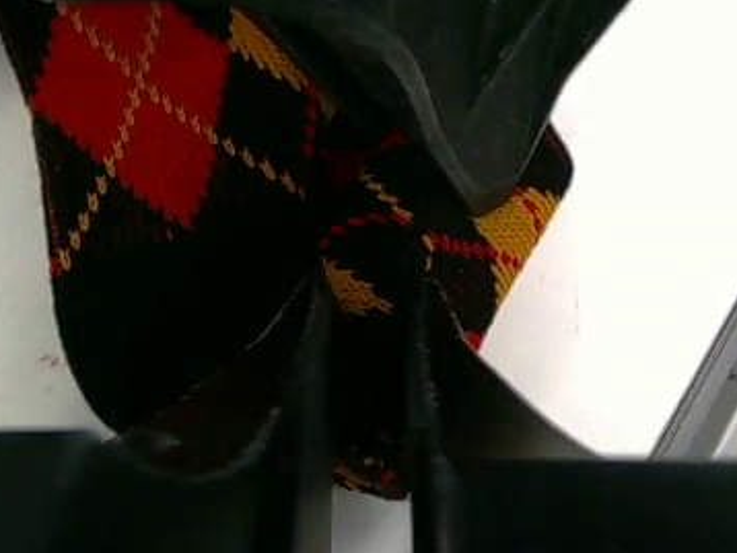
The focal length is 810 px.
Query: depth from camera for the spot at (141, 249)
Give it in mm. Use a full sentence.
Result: Relative to the camera, the spot at (141, 249) sits at a depth of 149 mm.
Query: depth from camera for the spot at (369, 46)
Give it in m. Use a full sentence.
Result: In camera coordinates, the spot at (369, 46) has a depth of 0.09 m.
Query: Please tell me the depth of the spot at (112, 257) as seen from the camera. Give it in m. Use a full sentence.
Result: The spot at (112, 257) sits 0.15 m from the camera.
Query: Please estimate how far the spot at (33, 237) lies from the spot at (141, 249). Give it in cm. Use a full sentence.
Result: Between the spot at (33, 237) and the spot at (141, 249), the distance is 2 cm.
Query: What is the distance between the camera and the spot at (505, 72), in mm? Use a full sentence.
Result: Relative to the camera, the spot at (505, 72) sits at a depth of 115 mm.
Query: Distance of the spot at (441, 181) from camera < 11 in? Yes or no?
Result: Yes.
